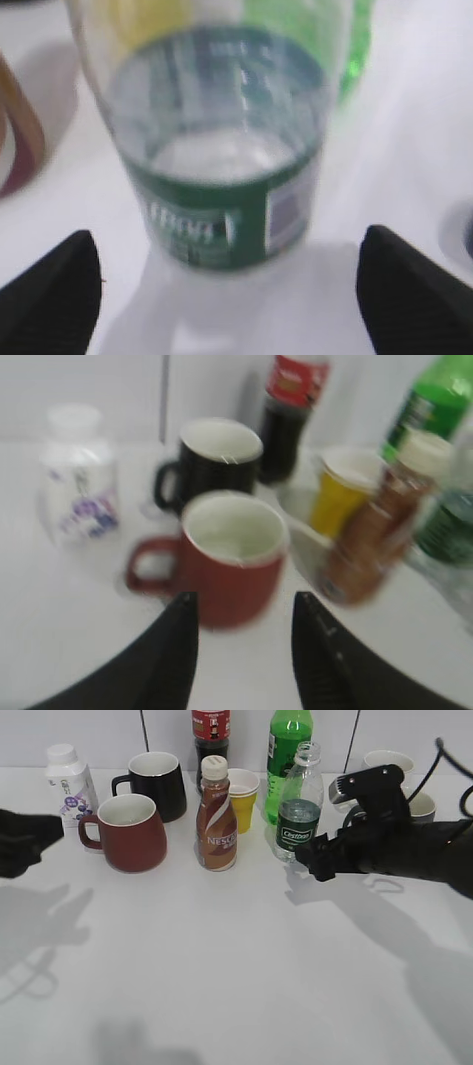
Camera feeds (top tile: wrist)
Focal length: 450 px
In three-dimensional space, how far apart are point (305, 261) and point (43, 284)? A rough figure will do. About 10 cm.
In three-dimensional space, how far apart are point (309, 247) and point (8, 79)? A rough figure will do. About 13 cm.
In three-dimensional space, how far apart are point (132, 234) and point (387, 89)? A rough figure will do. About 13 cm.
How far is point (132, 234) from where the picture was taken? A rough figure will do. About 17 cm.
